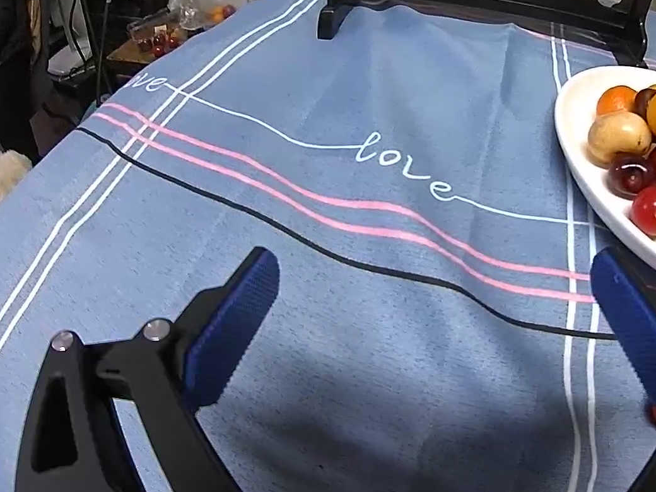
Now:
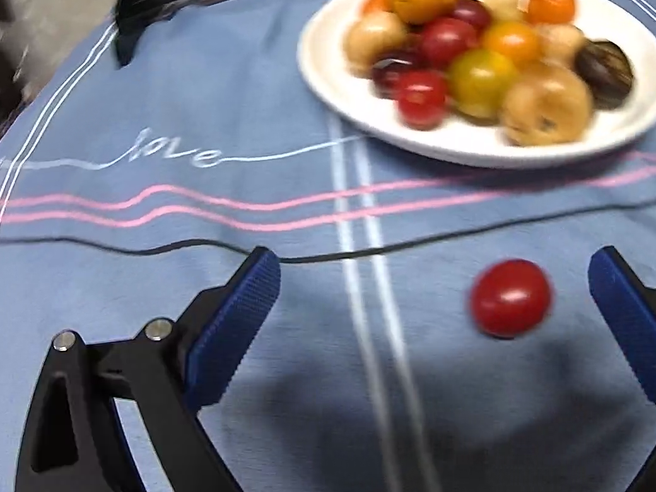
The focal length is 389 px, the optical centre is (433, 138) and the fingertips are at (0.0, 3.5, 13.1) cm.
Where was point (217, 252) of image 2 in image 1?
[457, 299]
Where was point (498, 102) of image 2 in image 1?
out of view
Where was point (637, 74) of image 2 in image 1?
out of view
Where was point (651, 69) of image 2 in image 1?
out of view
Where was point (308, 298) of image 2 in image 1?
[536, 364]
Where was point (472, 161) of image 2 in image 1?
out of view
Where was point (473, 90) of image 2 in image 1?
out of view
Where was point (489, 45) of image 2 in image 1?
out of view
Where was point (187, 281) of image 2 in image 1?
[412, 314]
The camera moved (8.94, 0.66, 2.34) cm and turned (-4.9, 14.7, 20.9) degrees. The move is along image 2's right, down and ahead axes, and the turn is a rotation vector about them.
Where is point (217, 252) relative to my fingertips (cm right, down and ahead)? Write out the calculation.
In image 1: (457, 299)
Lens distortion: too large to triangulate
Estimated depth ~ 15.0 cm
Right of the camera ~ -9.7 cm
Down from the camera ~ 5.2 cm
Offset = (right, down, depth) - fingertips = (-9.7, 5.2, 15.0) - (0.0, 3.5, 13.1) = (-9.7, 1.7, 1.9) cm
Between the fingers? no
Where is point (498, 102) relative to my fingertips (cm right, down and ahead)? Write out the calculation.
In image 1: out of view, so can't triangulate
Estimated depth ~ 20.3 cm
Right of the camera = (x - centre x) * depth / focal length = (498 - 433) * 20.3 / 389 = 3.4 cm
Down from the camera = (y - centre y) * depth / focal length = (102 - 138) * 20.3 / 389 = -1.9 cm
Offset = (right, down, depth) - fingertips = (3.4, -1.9, 20.3) - (0.0, 3.5, 13.1) = (3.4, -5.4, 7.2) cm
Between the fingers? no
